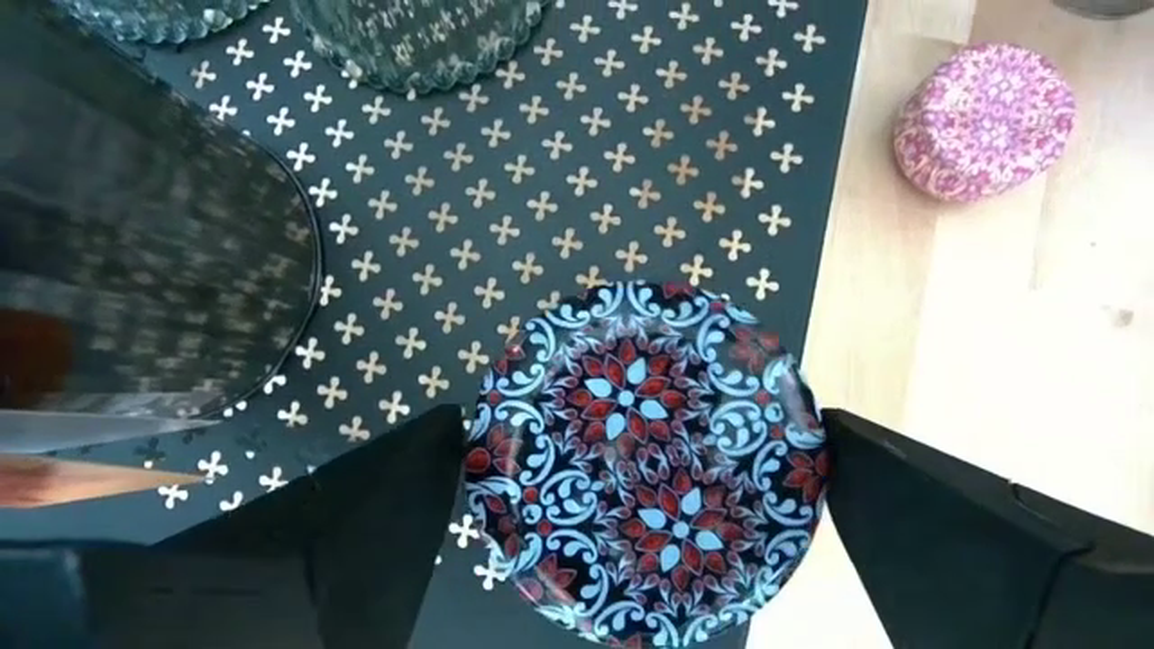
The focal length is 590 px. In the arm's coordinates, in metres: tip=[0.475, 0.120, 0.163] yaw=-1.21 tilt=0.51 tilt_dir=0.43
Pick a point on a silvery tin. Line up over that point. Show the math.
Silvery tin: pixel (146, 253)
Where the gripper would land: (636, 432)
Offset right in the picture ≈ -0.080 m
Offset up in the picture ≈ 0.029 m
Picture right, in the arm's axes = (cos(yaw), sin(yaw)) = (cos(-1.21), sin(-1.21)) = (0.353, -0.936)
Picture up, in the arm's axes = (-sin(yaw), cos(yaw)) = (0.936, 0.353)
Move = offset right × picture right + offset up × picture up = -0.080 × (0.353, -0.936) + 0.029 × (0.936, 0.353) = (-0.001, 0.085) m
New position = tip + move = (0.475, 0.120) + (-0.001, 0.085) = (0.474, 0.205) m
Length of the move = √((-0.001)² + 0.085²) = 0.085 m
Already lined up (within 0.02 m)? 0.085 ≥ 0.02, so no
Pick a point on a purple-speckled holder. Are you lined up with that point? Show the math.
Purple-speckled holder: pixel (644, 458)
Where the gripper would land: (636, 432)
Offset right in the picture ≈ 0.001 m
Offset up in the picture ≈ -0.004 m
Picture right, in the arm's axes = (cos(yaw), sin(yaw)) = (cos(-1.21), sin(-1.21)) = (0.353, -0.936)
Picture up, in the arm's axes = (-sin(yaw), cos(yaw)) = (0.936, 0.353)
Move = offset right × picture right + offset up × picture up = 0.001 × (0.353, -0.936) + (-0.004) × (0.936, 0.353) = (-0.003, -0.002) m
New position = tip + move = (0.475, 0.120) + (-0.003, -0.002) = (0.472, 0.118) m
Length of the move = √((-0.003)² + (-0.002)²) = 0.004 m
Lined up (within 0.02 m)? 0.004 < 0.02, so yes
